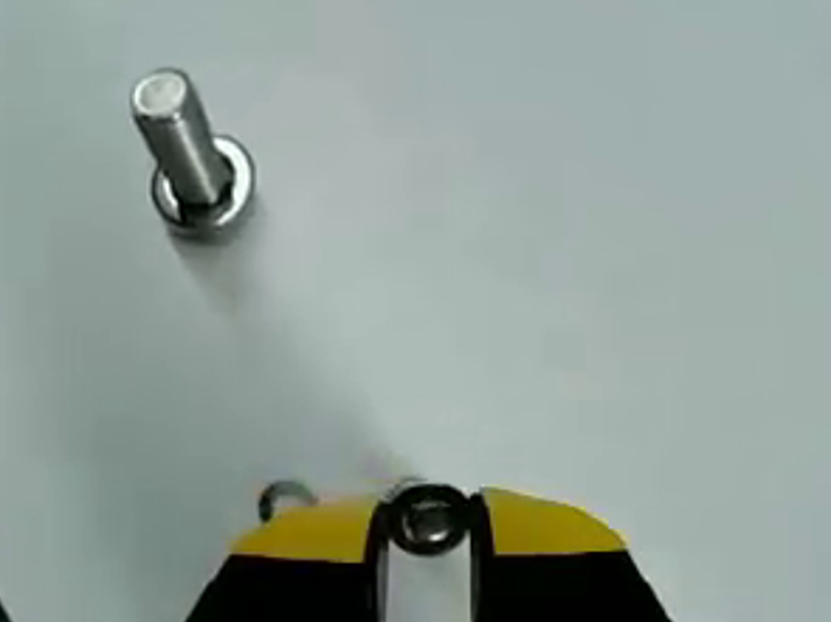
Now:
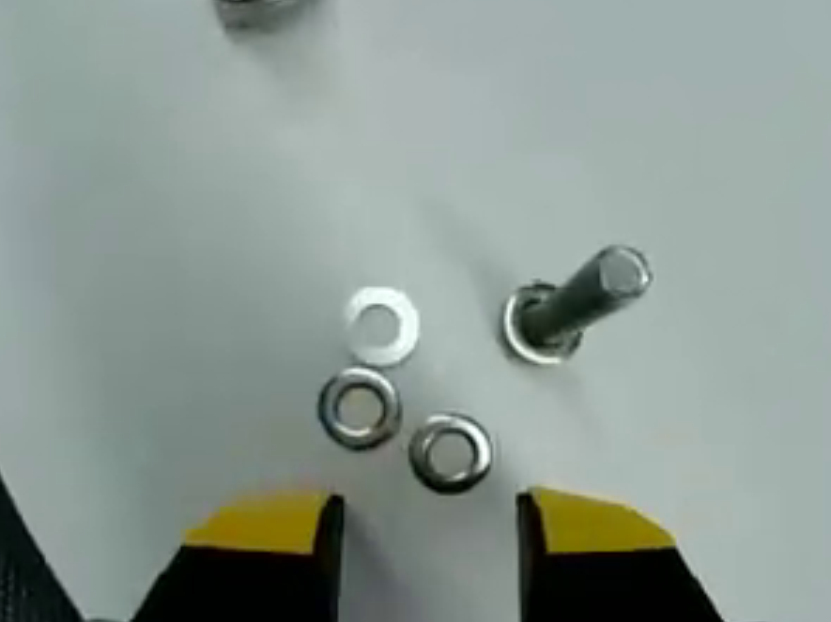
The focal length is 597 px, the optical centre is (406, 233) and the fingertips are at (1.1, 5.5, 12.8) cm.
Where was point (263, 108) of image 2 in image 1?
[205, 310]
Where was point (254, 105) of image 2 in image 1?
[197, 307]
